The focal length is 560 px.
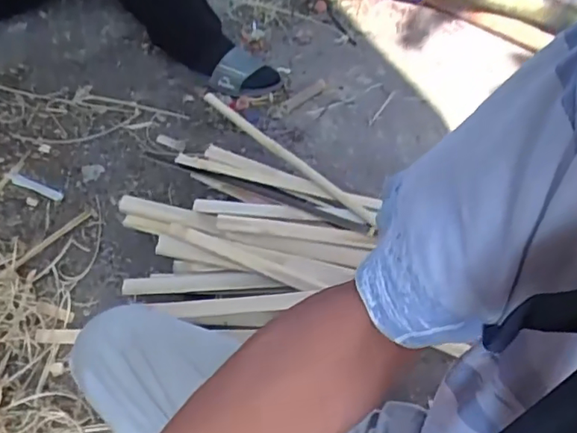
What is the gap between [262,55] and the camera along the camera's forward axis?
4.603ft

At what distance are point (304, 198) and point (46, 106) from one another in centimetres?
70.7

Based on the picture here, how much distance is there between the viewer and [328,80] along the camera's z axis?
1.334 meters

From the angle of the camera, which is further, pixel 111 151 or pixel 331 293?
pixel 111 151

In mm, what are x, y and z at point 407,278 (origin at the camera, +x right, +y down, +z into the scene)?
(68, 35, 329)

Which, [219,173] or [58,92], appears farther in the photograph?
[58,92]

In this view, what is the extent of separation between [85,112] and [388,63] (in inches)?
28.98

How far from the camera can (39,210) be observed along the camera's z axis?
3.724 feet

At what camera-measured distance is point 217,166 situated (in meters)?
1.053

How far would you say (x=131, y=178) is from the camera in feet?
3.840

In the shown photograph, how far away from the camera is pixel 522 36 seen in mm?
1422

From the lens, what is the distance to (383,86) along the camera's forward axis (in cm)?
132.9

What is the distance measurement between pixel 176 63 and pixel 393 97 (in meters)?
0.547

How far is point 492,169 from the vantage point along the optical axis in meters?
0.308

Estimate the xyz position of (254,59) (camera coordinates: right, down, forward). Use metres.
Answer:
(-0.083, -0.379, 1.359)

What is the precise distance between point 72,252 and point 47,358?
20.3 centimetres

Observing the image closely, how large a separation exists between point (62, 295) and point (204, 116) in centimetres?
52.1

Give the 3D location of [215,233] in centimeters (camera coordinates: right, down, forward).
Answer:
(-12.7, 2.9, 96.8)

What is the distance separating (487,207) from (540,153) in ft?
0.123

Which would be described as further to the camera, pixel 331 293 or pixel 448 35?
pixel 448 35

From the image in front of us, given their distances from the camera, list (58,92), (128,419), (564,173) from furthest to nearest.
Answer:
(58,92) > (128,419) > (564,173)

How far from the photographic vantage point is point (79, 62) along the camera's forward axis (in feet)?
4.667

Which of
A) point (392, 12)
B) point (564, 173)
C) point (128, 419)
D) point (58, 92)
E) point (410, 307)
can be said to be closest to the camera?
point (564, 173)
